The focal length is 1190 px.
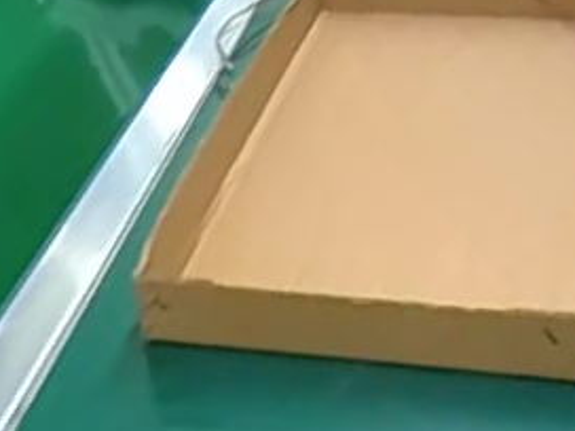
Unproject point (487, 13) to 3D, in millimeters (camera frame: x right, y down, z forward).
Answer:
(161, -162, 961)

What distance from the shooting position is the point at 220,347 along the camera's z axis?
2.114ft

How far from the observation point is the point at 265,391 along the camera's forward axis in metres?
0.614

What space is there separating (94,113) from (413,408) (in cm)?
65.2

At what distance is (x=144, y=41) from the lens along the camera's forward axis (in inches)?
45.52

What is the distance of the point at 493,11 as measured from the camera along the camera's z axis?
95.9 cm

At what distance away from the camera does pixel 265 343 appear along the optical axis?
639 millimetres

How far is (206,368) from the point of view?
2.082ft

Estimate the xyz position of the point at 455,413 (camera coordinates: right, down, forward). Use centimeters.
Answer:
(8.4, 9.9, 58.8)

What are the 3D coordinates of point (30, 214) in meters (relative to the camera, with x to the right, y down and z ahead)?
(-0.244, 0.000, 1.159)

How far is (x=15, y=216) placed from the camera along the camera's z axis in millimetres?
1156

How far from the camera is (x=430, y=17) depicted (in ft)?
3.199

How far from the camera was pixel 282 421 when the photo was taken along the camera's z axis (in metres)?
0.595

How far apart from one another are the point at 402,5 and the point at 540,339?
45.4cm
